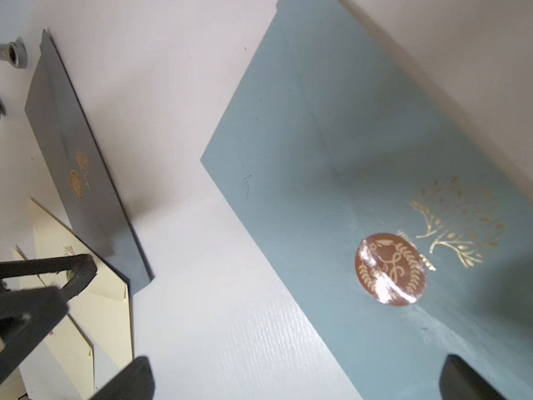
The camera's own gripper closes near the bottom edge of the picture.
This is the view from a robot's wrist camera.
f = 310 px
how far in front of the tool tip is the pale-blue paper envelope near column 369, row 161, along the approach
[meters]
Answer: 0.059 meters
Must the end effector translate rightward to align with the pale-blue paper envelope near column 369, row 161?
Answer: yep
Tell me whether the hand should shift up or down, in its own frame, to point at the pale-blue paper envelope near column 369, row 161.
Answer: up
